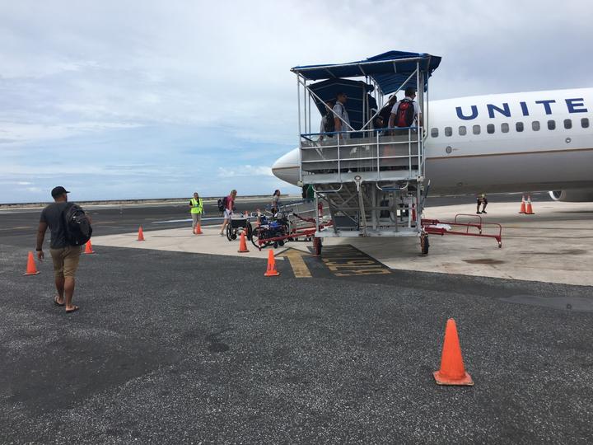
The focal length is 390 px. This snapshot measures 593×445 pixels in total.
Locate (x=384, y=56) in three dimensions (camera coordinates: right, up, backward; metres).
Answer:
(2.04, 3.86, -9.06)

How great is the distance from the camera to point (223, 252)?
11.4m

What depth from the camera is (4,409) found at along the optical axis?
3.17 m

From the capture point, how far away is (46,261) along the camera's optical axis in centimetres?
1074

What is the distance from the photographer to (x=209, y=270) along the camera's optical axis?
343 inches

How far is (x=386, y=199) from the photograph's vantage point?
32.7 feet

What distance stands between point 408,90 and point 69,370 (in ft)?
28.8

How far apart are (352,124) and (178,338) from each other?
31.9 feet

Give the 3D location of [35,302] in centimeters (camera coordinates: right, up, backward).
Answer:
(-435, -134, -649)

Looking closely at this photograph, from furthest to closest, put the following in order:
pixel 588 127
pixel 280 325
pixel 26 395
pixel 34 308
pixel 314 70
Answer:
pixel 588 127 → pixel 314 70 → pixel 34 308 → pixel 280 325 → pixel 26 395

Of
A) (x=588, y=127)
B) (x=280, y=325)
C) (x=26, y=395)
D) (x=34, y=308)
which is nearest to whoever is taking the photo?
(x=26, y=395)

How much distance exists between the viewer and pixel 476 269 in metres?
7.87

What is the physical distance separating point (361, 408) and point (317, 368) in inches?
29.8

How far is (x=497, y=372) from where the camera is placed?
3.55 meters

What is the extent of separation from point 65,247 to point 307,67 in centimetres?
650

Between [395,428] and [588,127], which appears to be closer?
[395,428]

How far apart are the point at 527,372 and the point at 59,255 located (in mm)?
6229

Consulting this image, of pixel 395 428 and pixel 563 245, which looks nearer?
pixel 395 428

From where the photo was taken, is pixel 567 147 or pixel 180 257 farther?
pixel 567 147

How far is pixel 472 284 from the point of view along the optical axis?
6.69 meters

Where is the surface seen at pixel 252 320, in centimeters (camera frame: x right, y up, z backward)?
(-59, -130, -520)

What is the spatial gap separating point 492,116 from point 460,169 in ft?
6.73

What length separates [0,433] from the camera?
112 inches
